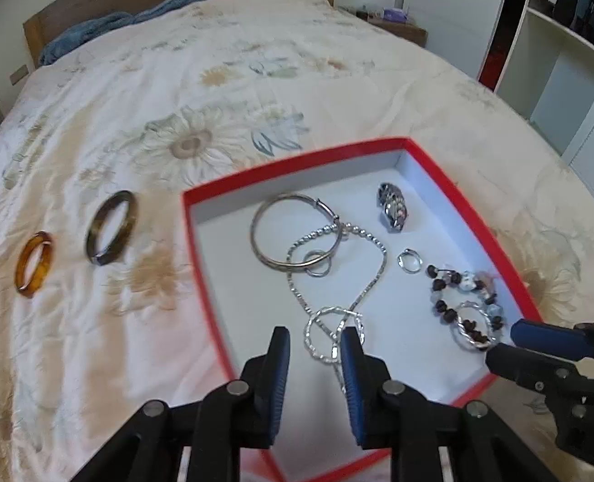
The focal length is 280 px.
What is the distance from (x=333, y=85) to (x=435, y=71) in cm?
25.2

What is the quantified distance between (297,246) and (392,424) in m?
0.158

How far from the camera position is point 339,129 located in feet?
0.949

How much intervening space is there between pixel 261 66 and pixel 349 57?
0.173m

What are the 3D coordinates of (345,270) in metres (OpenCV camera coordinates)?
(0.036, 0.021, 0.202)

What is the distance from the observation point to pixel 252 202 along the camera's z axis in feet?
0.750

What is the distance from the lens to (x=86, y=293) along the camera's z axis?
0.196m

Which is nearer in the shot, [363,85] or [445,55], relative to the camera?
[363,85]

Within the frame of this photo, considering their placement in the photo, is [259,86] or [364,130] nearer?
[364,130]

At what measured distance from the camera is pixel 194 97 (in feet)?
1.169

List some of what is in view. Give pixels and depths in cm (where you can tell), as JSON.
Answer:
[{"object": "red box", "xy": [206, 300], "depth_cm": 15.3}, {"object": "chain necklace", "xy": [364, 287]}, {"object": "blue towel", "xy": [123, 24]}, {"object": "wardrobe", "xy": [593, 69]}, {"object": "silver bangle", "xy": [294, 237]}, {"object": "dark bangle", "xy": [111, 226]}]

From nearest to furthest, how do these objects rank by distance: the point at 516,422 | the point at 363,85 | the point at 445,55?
1. the point at 516,422
2. the point at 363,85
3. the point at 445,55

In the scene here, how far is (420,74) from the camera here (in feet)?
1.321

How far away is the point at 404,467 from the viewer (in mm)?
43

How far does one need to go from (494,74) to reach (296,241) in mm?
1540

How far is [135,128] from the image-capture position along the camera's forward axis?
32.0 cm

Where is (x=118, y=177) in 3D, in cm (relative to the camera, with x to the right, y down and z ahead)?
(-19.9, -7.4, 26.1)

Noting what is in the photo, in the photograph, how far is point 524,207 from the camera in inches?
9.07
